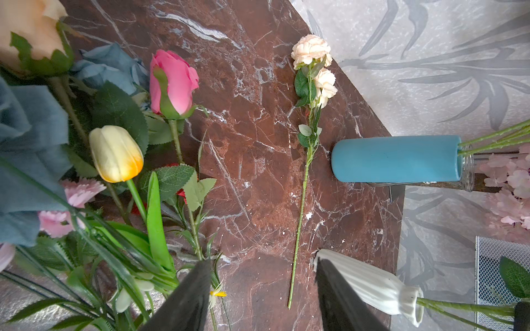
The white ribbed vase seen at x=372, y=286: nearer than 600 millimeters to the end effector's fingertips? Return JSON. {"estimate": true}
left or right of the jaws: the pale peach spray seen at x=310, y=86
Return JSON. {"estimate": "right"}
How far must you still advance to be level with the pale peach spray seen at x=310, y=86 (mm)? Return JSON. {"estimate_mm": 335}
